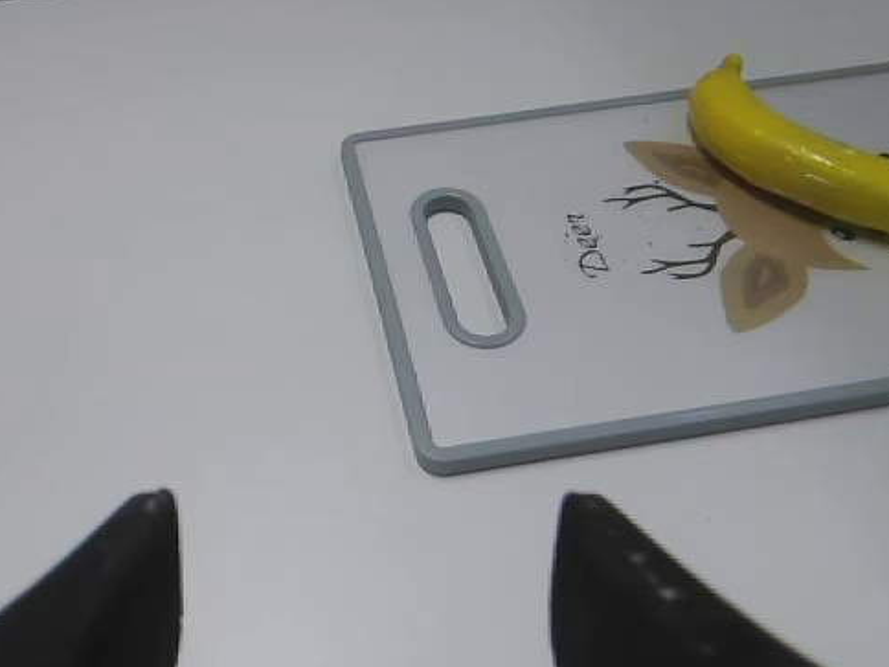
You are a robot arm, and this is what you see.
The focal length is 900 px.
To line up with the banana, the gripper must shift right.
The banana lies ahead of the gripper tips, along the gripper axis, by 327 mm.
